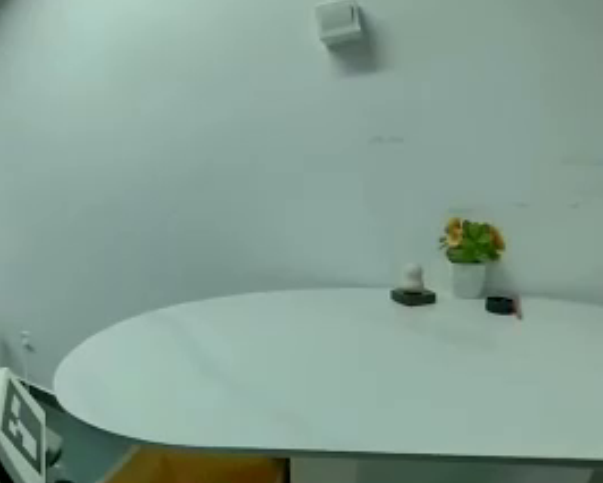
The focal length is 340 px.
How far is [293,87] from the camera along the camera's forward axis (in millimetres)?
743

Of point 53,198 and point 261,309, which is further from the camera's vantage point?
point 53,198

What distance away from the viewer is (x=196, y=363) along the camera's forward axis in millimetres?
409

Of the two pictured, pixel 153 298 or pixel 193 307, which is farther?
pixel 153 298

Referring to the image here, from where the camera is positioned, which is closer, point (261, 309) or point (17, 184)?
point (261, 309)

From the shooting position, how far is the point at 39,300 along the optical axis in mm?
1194

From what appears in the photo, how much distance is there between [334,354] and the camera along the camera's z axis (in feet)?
1.43

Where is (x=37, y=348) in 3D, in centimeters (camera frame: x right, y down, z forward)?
(-126.1, 47.1, 127.2)

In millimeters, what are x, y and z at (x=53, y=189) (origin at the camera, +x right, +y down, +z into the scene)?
(-871, -232, 1048)

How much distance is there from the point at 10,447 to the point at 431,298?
63.2 centimetres

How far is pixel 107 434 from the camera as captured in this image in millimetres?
272

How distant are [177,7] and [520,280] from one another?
3.221ft

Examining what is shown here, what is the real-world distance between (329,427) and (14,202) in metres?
1.55

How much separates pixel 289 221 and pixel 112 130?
610 millimetres

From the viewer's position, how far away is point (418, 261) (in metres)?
0.71

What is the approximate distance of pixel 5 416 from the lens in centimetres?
14.1

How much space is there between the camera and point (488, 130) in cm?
63.8

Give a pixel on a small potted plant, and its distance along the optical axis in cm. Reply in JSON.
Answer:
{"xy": [468, 243], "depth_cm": 62.2}
